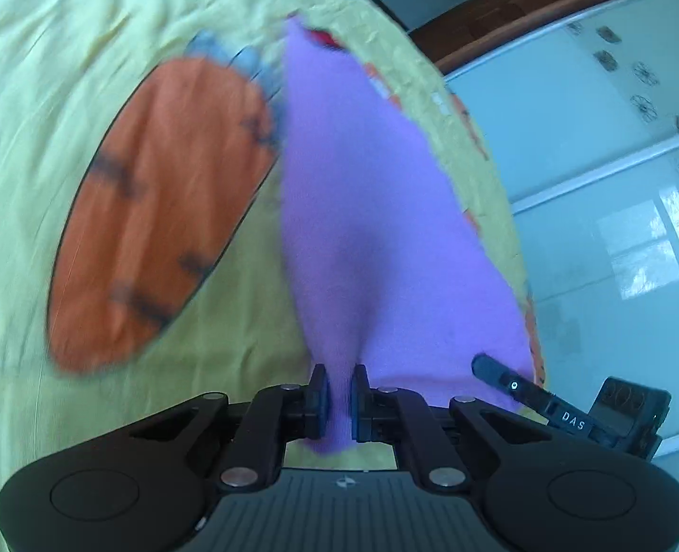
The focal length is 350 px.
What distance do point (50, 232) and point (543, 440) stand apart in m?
0.163

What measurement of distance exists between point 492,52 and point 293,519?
65.04 inches

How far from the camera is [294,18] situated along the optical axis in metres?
0.279

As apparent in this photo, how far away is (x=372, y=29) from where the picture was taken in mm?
452

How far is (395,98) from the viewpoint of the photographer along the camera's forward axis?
390 millimetres

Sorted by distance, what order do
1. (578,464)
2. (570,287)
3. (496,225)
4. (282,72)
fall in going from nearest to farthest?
(578,464) → (282,72) → (496,225) → (570,287)

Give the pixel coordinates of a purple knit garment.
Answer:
(373, 210)

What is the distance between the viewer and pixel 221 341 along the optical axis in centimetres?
13.7

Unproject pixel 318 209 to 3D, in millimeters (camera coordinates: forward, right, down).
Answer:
(198, -12, -38)

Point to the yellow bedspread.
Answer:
(65,68)

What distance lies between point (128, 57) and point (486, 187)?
0.594 m

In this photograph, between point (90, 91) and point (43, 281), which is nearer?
point (43, 281)

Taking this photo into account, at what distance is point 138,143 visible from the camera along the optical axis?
0.428 feet

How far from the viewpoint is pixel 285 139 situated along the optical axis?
203 millimetres

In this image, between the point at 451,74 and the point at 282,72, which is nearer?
the point at 282,72

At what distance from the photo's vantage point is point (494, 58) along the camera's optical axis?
1182 mm

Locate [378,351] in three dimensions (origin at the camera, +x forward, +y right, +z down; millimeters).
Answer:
(190, 21, 41)

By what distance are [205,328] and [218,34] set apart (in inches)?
7.72

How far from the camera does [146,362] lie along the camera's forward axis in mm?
110
